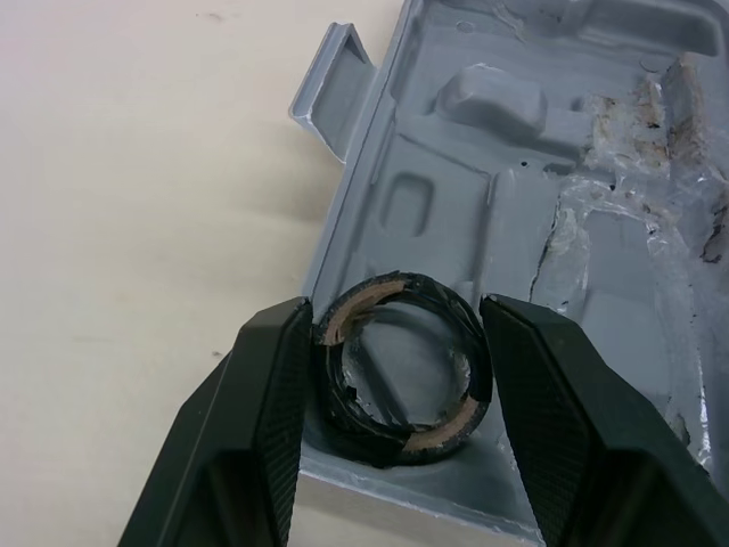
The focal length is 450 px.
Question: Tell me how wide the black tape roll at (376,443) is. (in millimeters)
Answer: approx. 40 millimeters

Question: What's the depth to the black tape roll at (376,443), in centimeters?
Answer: approx. 9.4 centimeters

